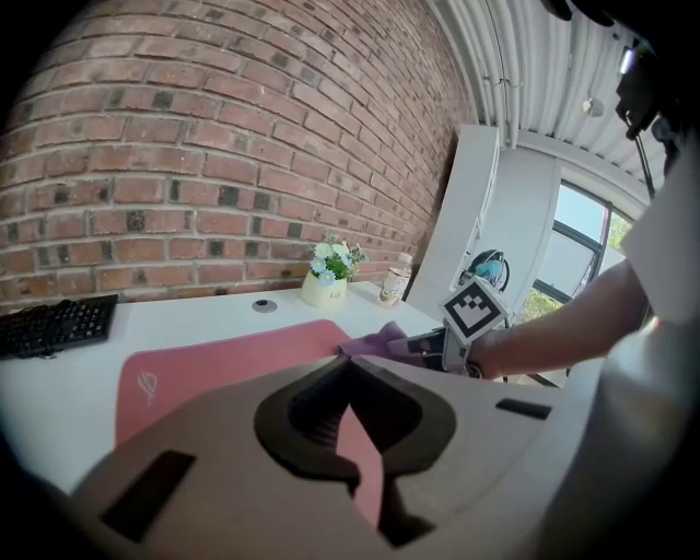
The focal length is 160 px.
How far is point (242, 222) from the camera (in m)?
0.332
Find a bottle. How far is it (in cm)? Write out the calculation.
Location: (397, 279)
Opposite edges: (386, 306), (407, 254)
Size in pixels = sqrt((407 - 386)^2 + (306 - 254)^2) = 56 px
Actual size: about 17.6 cm
Distance = focal length * actual size / size in pixels = 160 * 17.6 / 56 = 50.3 cm
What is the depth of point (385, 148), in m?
0.527
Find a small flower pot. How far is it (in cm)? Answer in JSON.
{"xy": [322, 296], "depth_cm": 41.6}
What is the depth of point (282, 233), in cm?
41.7
